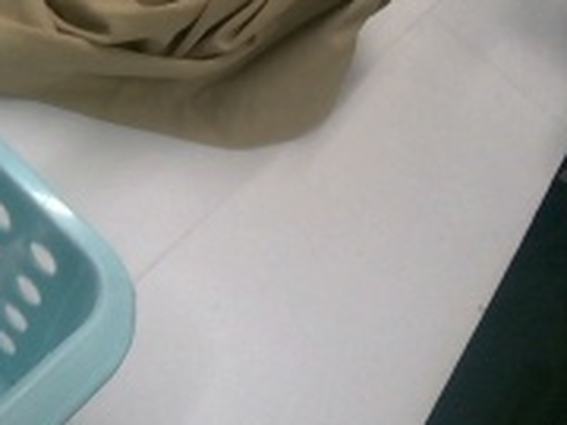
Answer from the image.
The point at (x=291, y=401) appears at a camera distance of 235 millimeters.
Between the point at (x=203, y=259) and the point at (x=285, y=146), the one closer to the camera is the point at (x=203, y=259).
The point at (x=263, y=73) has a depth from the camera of 276 millimeters.
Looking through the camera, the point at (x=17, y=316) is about 167 millimeters away.
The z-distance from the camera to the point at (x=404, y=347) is 268 millimeters.
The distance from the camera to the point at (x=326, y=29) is 269 millimeters.
